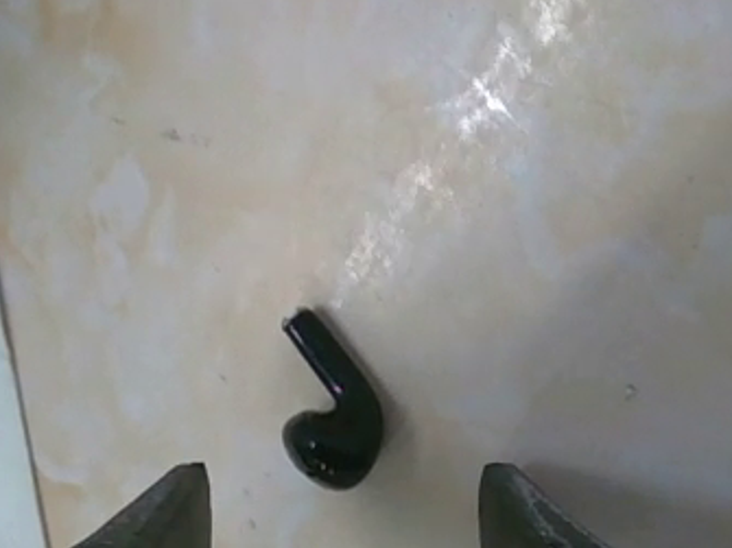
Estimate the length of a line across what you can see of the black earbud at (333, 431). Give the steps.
True size ≈ 2.7 cm
Edge pixels: (333, 332), (333, 487)
Size in the image = 487 - 332 = 155 px
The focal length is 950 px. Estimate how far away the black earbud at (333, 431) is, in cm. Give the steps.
Distance from the camera = focal length × true size / size in the image = 950 × 2.7 / 155 = 16.5 cm
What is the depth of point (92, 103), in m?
0.190
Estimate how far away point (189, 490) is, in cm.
12.7
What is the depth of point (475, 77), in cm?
14.4
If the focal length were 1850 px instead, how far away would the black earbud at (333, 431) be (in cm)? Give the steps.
Distance from the camera = focal length × true size / size in the image = 1850 × 2.7 / 155 = 32.2 cm
